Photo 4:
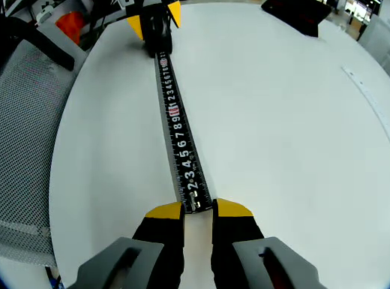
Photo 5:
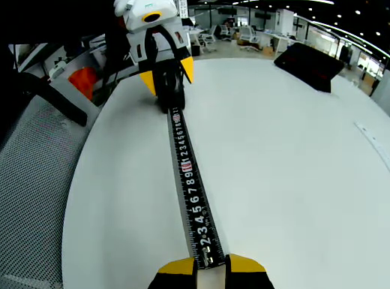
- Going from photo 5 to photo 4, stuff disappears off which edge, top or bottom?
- top
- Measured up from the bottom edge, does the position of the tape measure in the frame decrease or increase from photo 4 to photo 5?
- decrease
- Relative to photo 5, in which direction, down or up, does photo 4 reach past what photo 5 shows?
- down
